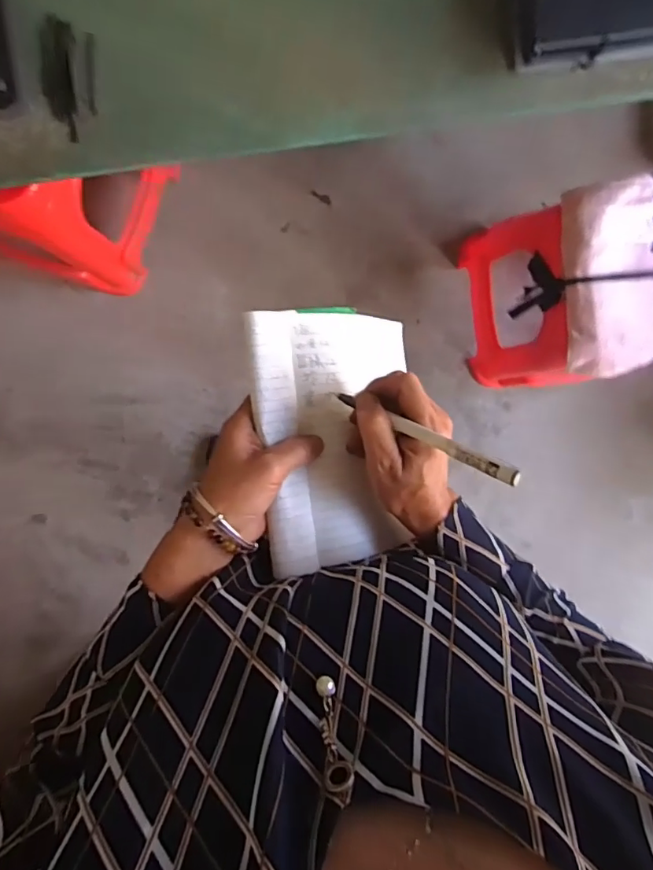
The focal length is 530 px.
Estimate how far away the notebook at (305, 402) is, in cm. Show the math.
Edge pixels: (323, 308), (342, 564)
Real span across the view ≈ 20.8 cm
Apparent span = sqrt((342 - 323)^2 + (564 - 308)^2) = 257 px
Depth = focal length * real span / apparent span = 530 * 20.8 / 257 = 42.9 cm
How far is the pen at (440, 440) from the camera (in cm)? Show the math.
Edge pixels: (336, 396), (519, 480)
Real span across the view ≈ 13.6 cm
Apparent span = sqrt((519 - 336)^2 + (480 - 396)^2) = 201 px
Depth = focal length * real span / apparent span = 530 * 13.6 / 201 = 35.9 cm
